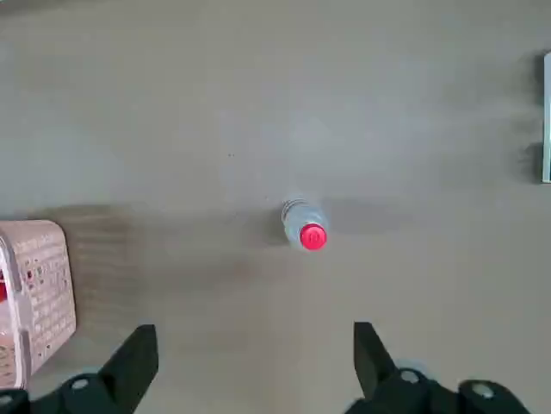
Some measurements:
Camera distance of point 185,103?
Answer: Approximately 59.3 cm.
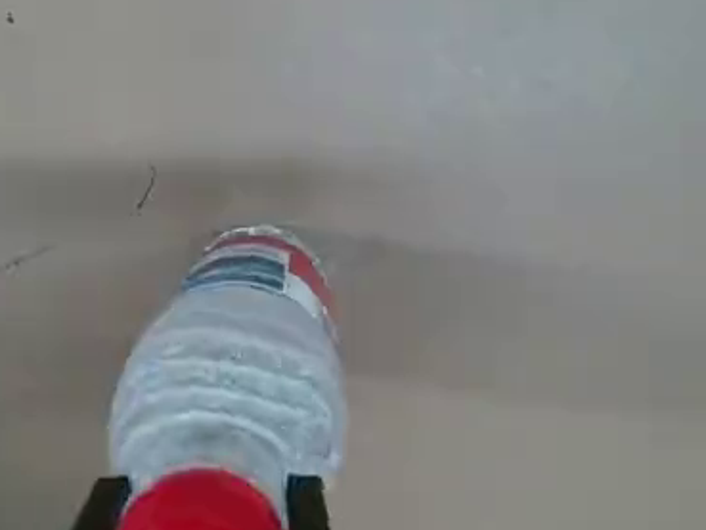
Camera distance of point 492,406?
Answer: Approximately 34.7 cm.
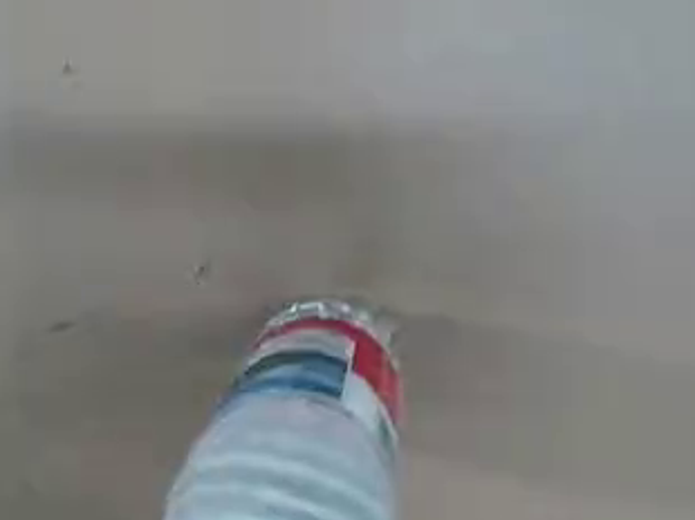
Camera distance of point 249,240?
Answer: Approximately 36.4 cm.
